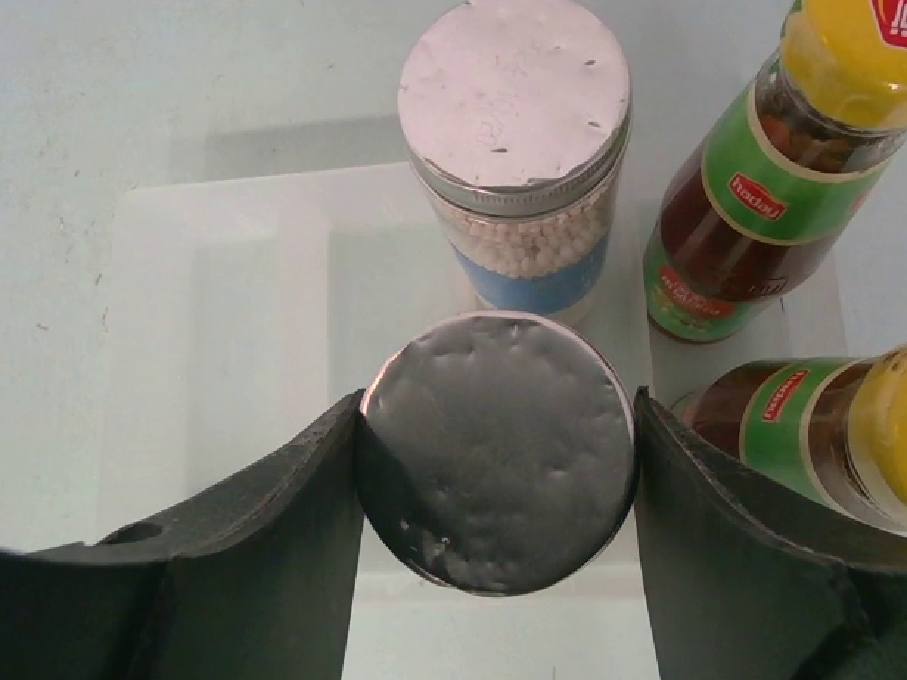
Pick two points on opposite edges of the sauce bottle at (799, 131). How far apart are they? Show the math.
True size ~ 3.5 cm
Edges: (747, 87), (867, 189)
Apparent size = sqrt((867 - 747)**2 + (189 - 87)**2) = 157 px
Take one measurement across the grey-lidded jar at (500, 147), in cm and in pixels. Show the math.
True size ~ 5.4 cm
Edges: (403, 129), (619, 169)
Apparent size = sqrt((619 - 403)**2 + (169 - 129)**2) = 220 px
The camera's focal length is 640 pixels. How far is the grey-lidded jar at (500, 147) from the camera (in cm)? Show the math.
Depth = focal length * true size / apparent size = 640 * 5.4 / 220 = 15.7 cm
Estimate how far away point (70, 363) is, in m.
0.319
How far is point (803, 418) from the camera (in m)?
0.127
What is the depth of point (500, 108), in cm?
15.1
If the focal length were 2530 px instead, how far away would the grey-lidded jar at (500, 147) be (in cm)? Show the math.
Depth = focal length * true size / apparent size = 2530 * 5.4 / 220 = 62.1 cm
